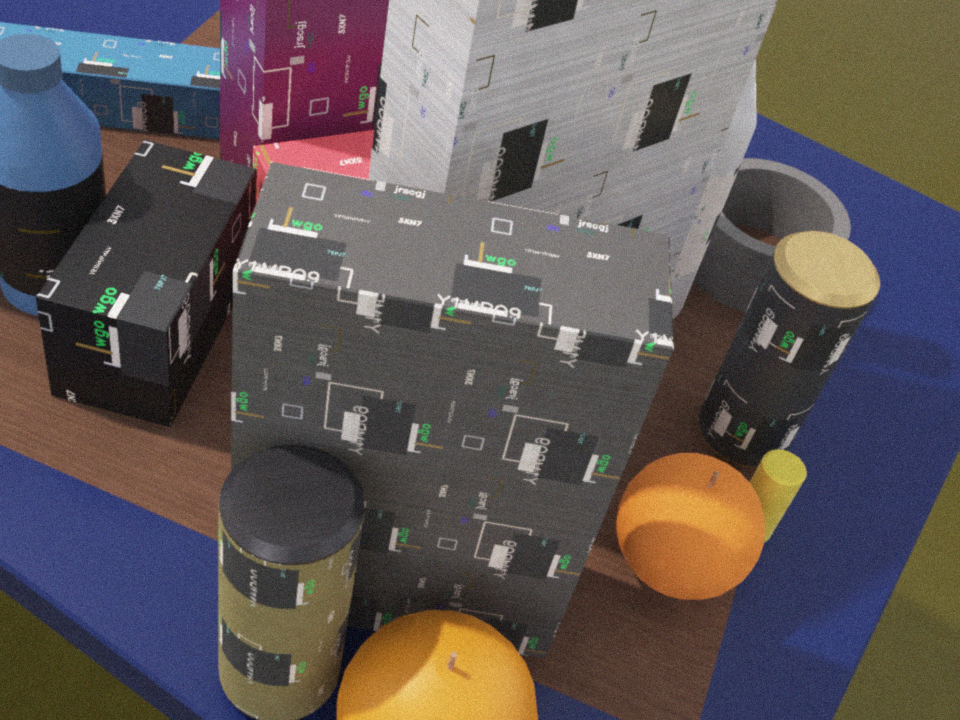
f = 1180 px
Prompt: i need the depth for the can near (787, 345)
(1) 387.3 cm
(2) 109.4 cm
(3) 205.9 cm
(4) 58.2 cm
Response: (4)

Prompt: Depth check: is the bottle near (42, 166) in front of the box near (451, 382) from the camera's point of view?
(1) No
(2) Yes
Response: (1)

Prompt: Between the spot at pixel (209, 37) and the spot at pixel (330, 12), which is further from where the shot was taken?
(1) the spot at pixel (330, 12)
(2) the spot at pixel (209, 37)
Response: (2)

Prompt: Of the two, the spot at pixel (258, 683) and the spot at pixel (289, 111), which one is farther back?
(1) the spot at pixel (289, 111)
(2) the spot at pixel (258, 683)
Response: (1)

